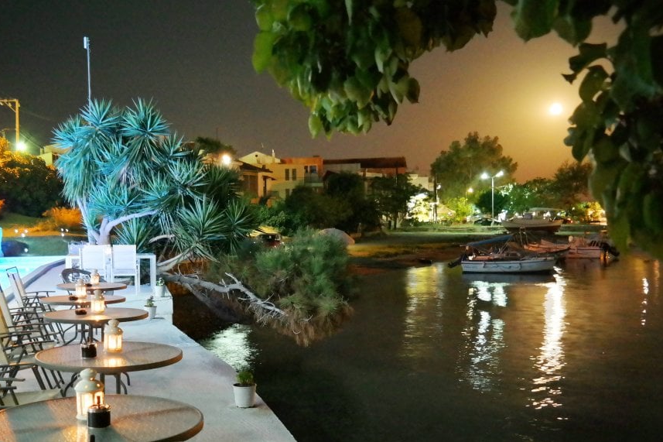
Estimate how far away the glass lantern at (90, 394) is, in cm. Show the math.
Opposite edges: (83, 369), (86, 420)
Actual size ~ 23.1 cm
Apparent size = sqrt((86 - 83)**2 + (420 - 369)**2) = 51 px
Focal length ~ 710 px
Distance from the camera = focal length * actual size / apparent size = 710 * 23.1 / 51 = 321.6 cm
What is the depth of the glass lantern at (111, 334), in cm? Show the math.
Opposite edges: (113, 319), (112, 352)
Actual size ~ 22.6 cm
Apparent size = sqrt((113 - 112)**2 + (352 - 319)**2) = 33 px
Distance from the camera = focal length * actual size / apparent size = 710 * 22.6 / 33 = 486.2 cm
